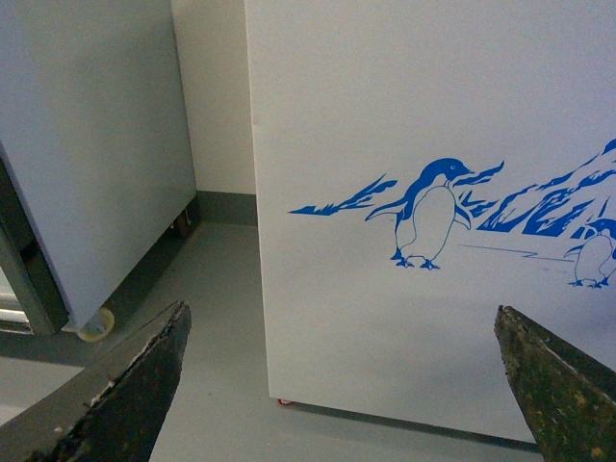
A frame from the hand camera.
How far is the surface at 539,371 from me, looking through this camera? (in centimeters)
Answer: Roughly 8.3 cm.
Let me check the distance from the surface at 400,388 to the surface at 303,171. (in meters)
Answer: Roughly 0.339 m.
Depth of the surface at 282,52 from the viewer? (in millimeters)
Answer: Roughly 334 mm.
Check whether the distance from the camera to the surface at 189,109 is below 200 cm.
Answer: Yes.
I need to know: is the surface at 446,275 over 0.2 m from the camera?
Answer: Yes.
